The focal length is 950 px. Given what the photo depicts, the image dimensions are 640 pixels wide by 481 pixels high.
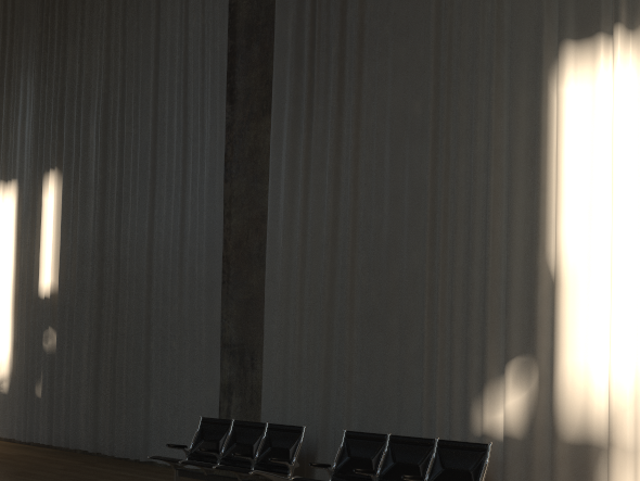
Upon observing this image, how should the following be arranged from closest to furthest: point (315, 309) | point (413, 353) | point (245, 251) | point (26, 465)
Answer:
point (413, 353), point (315, 309), point (245, 251), point (26, 465)

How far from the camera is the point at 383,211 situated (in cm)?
1020

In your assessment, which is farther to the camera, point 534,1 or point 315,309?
point 315,309

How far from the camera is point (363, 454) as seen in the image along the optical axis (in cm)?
894

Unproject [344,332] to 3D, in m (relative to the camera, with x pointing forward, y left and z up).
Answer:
(10.36, -0.27, -1.01)

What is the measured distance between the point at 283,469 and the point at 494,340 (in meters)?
2.54

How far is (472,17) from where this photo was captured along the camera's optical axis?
31.4 feet

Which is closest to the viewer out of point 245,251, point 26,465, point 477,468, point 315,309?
point 477,468

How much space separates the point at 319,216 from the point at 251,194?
5.04ft

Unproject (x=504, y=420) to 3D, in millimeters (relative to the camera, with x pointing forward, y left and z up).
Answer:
(8652, -1714, -1670)

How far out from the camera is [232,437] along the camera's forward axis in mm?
10456

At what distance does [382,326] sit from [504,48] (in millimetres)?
3073

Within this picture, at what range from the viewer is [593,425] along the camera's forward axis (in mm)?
7976

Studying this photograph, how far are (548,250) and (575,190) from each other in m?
0.60

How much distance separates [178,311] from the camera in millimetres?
12777

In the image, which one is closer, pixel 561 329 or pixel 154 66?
pixel 561 329

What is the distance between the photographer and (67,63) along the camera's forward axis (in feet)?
51.4

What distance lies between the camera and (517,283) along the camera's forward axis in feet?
28.7

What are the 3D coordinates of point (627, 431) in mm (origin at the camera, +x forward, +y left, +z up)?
(7780, -2599, -1610)

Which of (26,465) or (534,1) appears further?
(26,465)

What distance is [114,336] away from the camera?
14.0 meters

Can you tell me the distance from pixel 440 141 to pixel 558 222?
1.78 metres

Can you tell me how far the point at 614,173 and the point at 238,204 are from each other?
559cm
